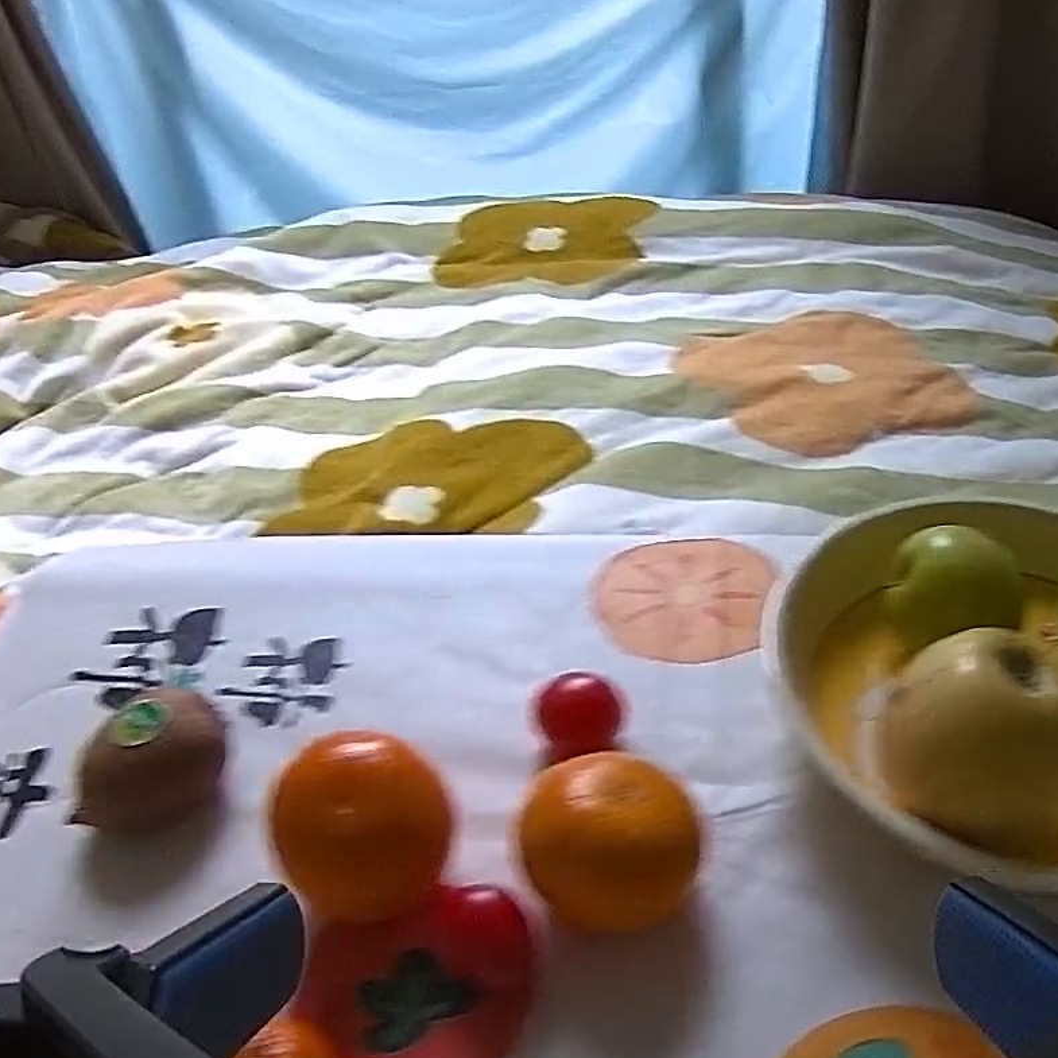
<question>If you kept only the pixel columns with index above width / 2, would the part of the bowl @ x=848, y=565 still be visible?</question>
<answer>yes</answer>
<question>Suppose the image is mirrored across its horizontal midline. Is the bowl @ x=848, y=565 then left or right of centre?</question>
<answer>right</answer>
